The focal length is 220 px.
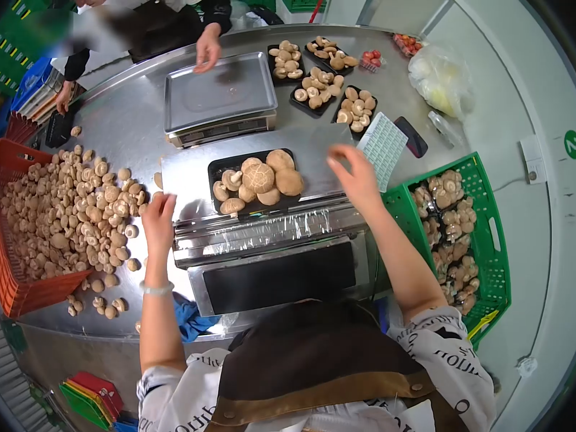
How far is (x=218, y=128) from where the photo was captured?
564mm

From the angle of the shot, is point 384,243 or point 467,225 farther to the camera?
point 467,225

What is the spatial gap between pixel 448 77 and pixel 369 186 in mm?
564

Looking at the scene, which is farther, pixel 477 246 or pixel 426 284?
pixel 477 246

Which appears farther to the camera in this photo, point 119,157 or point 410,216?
point 119,157

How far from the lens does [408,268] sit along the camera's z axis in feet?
1.14

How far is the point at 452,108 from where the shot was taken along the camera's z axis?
519mm

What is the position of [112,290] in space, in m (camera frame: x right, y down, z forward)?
(-0.609, 0.264, 0.564)

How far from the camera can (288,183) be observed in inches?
16.71

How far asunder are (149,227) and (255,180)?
0.21 metres

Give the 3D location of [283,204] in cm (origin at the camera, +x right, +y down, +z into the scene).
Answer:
(-0.9, -2.4, 47.2)

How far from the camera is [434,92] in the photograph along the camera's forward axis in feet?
1.81

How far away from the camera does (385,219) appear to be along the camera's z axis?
356 mm

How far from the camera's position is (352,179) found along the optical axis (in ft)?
1.19

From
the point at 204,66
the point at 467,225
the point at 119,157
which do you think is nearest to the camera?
the point at 204,66

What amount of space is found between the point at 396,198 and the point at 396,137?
10.26 inches

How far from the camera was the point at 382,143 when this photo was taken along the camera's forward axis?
63.9cm

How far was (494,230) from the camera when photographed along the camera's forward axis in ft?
1.44

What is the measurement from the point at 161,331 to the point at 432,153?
3.261 feet

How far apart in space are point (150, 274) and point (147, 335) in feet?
0.37

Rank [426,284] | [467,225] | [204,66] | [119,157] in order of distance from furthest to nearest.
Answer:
[119,157]
[467,225]
[204,66]
[426,284]

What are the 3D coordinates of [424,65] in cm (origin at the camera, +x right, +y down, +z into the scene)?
(49.8, -53.3, 54.6)

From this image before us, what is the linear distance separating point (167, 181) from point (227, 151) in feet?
0.51
